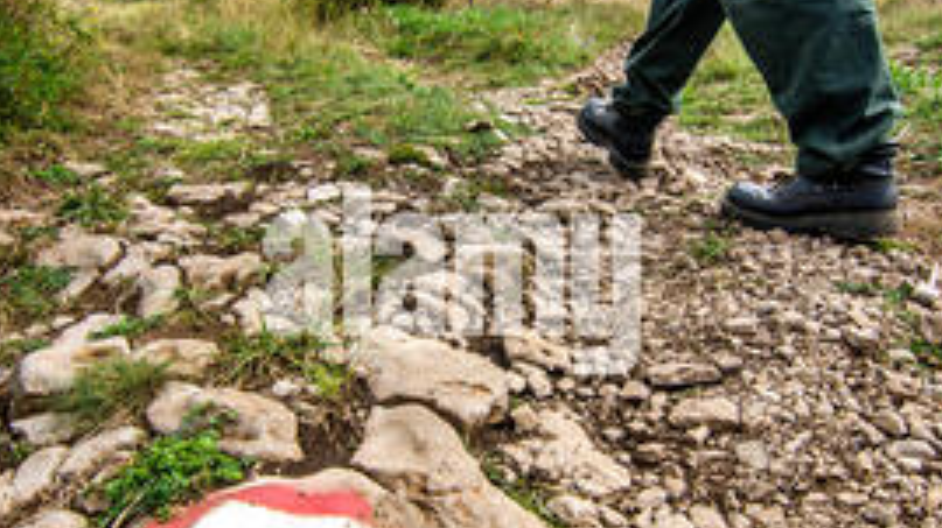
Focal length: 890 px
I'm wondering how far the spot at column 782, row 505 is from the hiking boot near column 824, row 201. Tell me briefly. Looks like 0.605 m.
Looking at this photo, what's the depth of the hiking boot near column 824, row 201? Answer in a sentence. The hiking boot near column 824, row 201 sits about 1.333 m away.
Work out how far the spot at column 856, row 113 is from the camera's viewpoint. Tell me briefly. Approximately 1.250 m.
